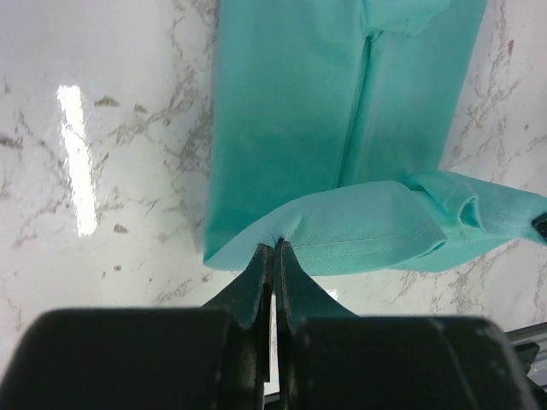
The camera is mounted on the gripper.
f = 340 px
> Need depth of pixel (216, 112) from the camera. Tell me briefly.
Approximately 0.241 m.
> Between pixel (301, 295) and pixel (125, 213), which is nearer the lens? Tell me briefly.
Should be pixel (301, 295).
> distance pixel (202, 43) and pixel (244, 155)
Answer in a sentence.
My estimate is 0.081 m.
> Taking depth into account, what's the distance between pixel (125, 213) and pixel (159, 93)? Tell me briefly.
approx 0.090 m
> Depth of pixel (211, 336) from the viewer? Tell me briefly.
Looks like 0.032 m.
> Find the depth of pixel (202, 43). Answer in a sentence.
It's about 0.223 m away.
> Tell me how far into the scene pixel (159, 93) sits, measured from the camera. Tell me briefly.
0.225 m.
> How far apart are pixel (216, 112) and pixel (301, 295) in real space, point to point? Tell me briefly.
~0.187 m
